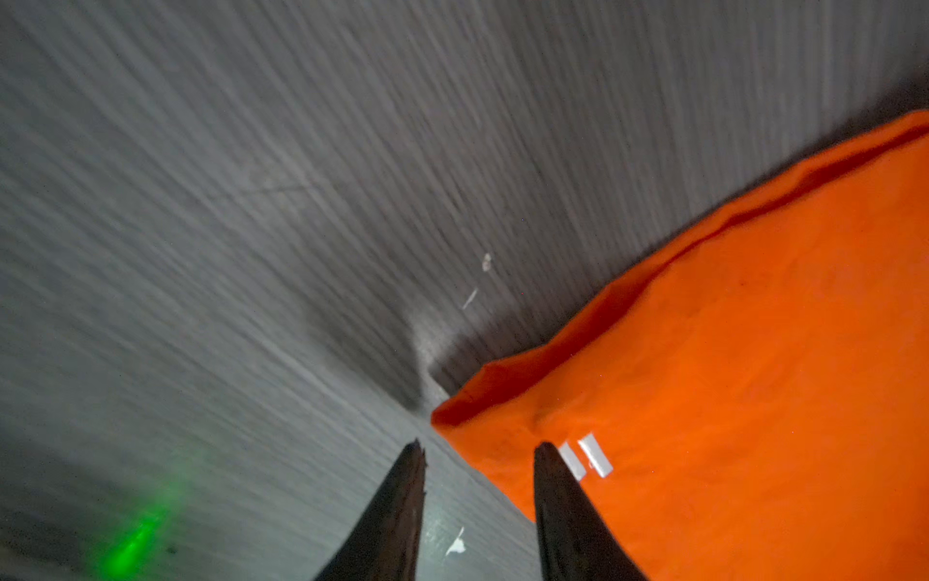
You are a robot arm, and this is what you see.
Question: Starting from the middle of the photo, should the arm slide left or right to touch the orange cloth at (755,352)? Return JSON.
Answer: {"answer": "right"}

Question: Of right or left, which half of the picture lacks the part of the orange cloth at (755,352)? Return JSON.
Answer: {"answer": "left"}

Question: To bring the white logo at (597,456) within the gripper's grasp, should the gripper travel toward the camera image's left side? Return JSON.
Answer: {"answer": "no"}

